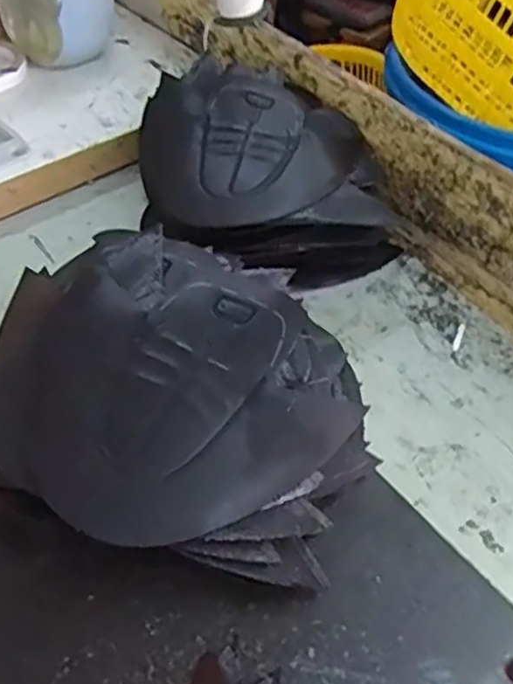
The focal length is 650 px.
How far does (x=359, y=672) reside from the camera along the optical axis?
359 millimetres

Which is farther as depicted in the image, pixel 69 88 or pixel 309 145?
pixel 69 88

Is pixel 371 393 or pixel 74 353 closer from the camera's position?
pixel 74 353

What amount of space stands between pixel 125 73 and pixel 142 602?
549 mm

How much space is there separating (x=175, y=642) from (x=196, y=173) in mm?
366

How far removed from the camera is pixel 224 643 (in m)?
0.360

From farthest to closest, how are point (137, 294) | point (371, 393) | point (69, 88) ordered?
point (69, 88), point (371, 393), point (137, 294)

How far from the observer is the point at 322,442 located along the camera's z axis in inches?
15.52

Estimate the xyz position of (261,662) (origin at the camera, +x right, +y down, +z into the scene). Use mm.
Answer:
(3, 175, 357)

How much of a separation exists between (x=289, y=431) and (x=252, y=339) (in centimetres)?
6.3

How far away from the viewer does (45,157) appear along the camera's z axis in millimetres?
615

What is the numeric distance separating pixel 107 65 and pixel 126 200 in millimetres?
170

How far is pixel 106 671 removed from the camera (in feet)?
1.147

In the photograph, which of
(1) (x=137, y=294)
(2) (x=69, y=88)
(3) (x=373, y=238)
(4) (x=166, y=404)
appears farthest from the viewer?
(2) (x=69, y=88)

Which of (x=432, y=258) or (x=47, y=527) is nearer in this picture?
(x=47, y=527)

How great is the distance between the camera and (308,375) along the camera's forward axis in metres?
0.407

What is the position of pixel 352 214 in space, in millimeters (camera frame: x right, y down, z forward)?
(81, -108, 549)

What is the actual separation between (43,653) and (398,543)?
0.216 m

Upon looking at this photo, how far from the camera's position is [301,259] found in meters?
0.551

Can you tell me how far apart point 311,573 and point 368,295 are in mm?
281

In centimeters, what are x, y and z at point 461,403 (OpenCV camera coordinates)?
(16.1, 4.8, 51.5)

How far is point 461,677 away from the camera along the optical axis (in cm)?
35.8

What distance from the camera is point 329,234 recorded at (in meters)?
0.549
